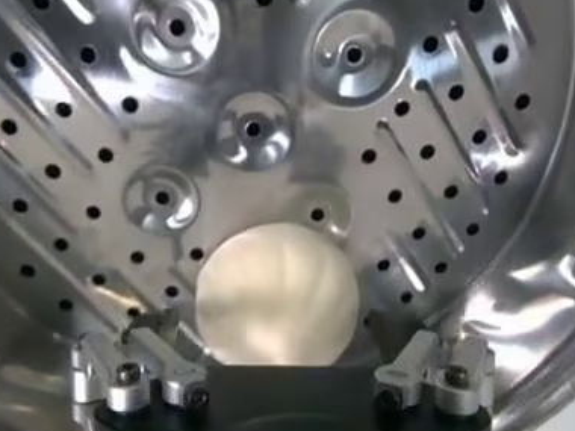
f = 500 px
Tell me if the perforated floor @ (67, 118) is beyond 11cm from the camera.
Yep
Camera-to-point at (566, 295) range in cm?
21.5
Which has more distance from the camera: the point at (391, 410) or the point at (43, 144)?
point at (43, 144)
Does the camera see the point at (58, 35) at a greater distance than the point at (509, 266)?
Nope
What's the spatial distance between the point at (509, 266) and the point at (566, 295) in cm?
3.5
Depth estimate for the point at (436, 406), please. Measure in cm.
15.6
